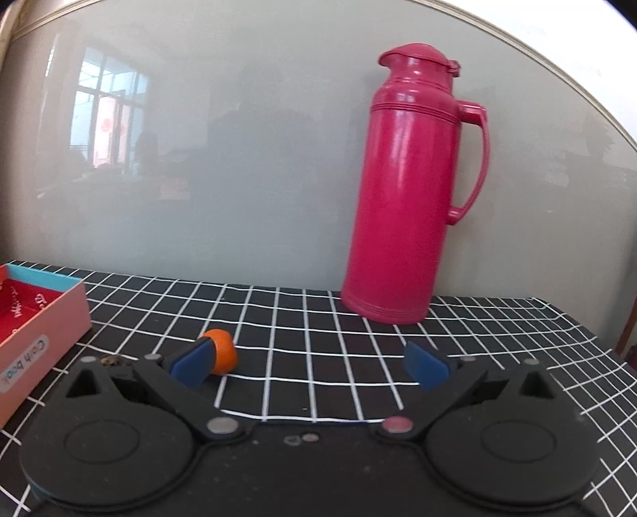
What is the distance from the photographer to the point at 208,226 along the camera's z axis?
0.452 metres

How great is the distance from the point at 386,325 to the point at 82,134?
1.987 ft

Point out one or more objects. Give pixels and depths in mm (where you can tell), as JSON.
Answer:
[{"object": "orange fruit", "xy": [225, 352], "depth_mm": 242}, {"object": "tall pink thermos jug", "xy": [402, 199], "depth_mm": 351}, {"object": "small brown scrap", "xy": [114, 360]}]

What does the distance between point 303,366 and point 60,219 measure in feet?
1.755

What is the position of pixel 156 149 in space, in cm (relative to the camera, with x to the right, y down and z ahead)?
(-25.1, -19.6, 40.3)

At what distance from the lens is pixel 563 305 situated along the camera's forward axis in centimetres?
57.6

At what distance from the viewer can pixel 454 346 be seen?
13.57 inches

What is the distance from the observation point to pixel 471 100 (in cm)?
41.1

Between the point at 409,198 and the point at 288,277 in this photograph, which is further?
the point at 288,277

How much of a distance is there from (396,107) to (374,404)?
13.15 inches

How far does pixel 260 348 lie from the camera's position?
1.003ft

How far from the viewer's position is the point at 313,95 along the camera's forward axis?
0.399m

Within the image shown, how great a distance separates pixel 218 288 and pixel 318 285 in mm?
164

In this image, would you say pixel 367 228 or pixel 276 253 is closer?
pixel 367 228

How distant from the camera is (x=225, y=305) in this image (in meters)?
0.383

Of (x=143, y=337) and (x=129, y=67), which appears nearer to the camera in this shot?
(x=143, y=337)

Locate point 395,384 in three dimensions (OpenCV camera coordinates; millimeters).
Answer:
(83, 113, 270)

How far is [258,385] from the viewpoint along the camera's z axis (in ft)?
0.820
